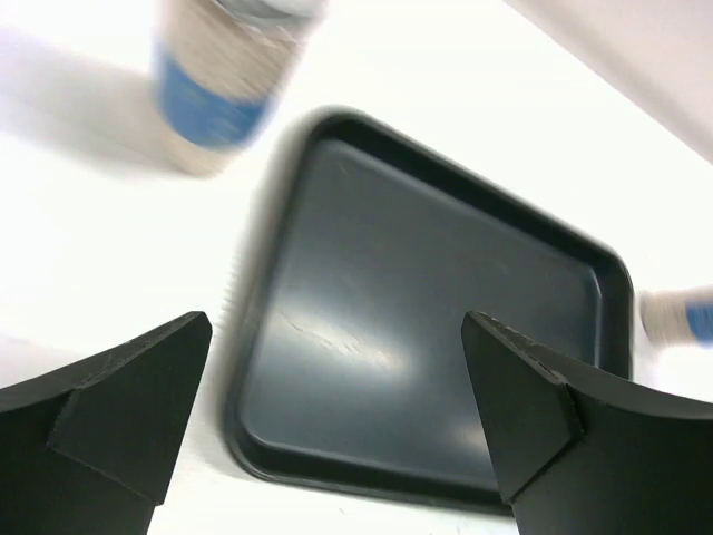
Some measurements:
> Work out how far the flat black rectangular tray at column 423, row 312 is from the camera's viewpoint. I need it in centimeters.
32.4
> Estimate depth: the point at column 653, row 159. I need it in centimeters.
51.5
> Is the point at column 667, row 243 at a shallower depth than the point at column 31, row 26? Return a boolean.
False
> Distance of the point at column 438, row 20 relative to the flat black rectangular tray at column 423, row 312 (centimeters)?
27.0
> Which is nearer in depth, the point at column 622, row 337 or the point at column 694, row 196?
point at column 622, row 337
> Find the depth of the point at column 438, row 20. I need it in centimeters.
39.2
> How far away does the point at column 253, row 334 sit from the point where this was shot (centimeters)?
24.4
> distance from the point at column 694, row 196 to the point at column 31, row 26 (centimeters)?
68.8
